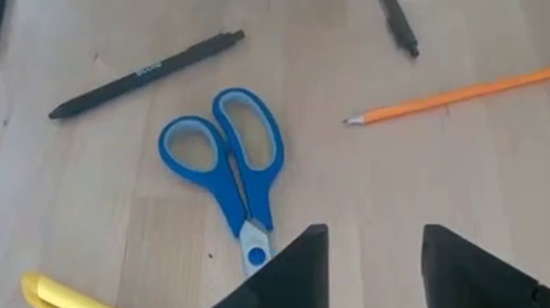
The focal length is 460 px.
how much further does the gripper need to advance to be level with the scissors located at (257, 191)
In cm, please. Reply in plain English. The along-axis distance from the fingertips to the scissors located at (257, 191) works out to 16.6 centimetres.
From the jaws, how far left or right is the scissors located at (257, 191)? In cm, please. Reply in plain English. Centering the tool tip on the scissors located at (257, 191) calls for a sideways translation of 5.9 centimetres left.
